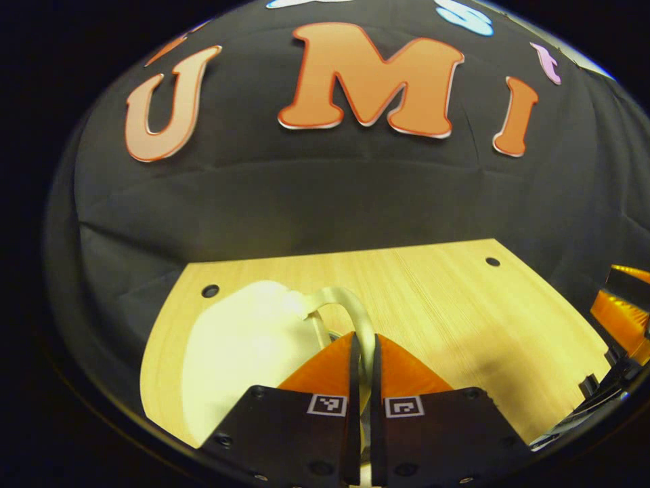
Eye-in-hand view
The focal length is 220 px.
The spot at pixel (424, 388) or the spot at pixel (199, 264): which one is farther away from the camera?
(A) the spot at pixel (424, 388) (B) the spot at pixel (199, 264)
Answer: (B) the spot at pixel (199, 264)
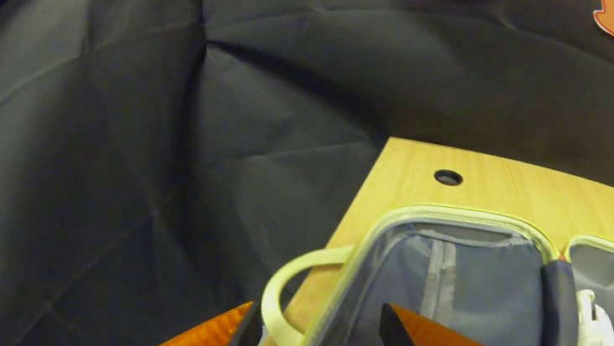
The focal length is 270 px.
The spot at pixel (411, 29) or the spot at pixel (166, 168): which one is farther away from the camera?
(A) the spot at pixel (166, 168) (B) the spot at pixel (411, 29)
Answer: (A) the spot at pixel (166, 168)
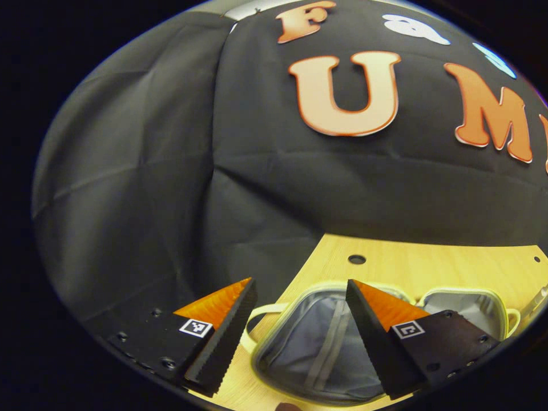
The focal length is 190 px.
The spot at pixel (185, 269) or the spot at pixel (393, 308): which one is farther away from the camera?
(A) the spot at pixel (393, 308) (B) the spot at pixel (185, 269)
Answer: (B) the spot at pixel (185, 269)
